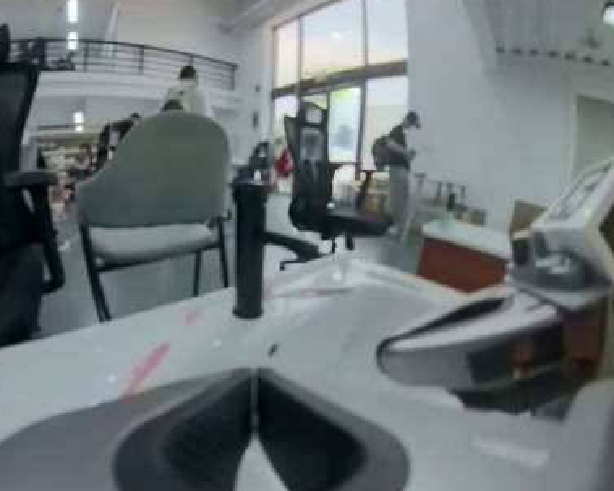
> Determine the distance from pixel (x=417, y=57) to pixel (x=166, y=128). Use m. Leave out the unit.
4.33
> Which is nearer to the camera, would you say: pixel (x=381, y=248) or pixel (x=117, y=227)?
pixel (x=117, y=227)
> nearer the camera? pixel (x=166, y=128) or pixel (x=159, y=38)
pixel (x=166, y=128)
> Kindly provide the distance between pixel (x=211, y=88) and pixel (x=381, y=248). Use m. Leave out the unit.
5.45
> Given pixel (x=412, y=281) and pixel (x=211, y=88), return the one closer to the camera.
pixel (x=412, y=281)
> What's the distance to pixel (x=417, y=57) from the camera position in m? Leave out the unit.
3.21
